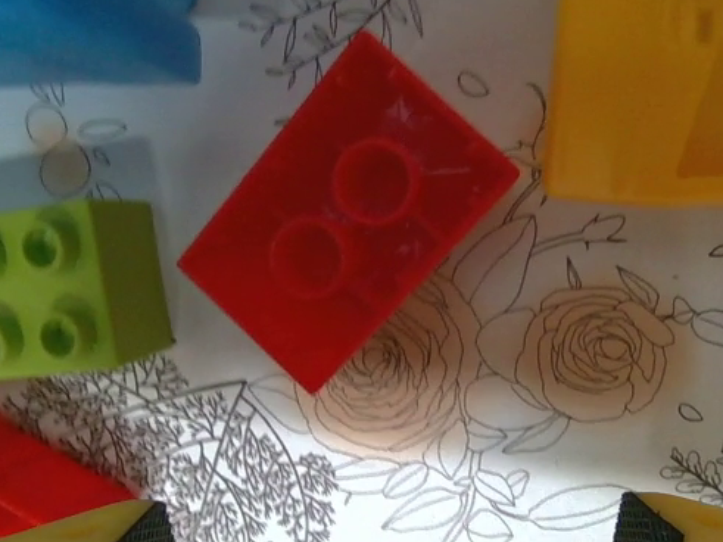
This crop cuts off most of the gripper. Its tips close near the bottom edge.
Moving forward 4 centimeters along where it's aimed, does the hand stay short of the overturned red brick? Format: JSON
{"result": false}

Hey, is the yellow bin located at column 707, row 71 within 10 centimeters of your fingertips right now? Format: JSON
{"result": true}

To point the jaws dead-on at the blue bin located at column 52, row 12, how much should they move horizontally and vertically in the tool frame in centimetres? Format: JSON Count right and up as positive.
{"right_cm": -4.0, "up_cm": 7.4}

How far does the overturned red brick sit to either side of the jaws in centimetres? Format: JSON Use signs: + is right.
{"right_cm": -0.7}

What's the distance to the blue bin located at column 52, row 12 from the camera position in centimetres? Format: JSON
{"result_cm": 6.5}

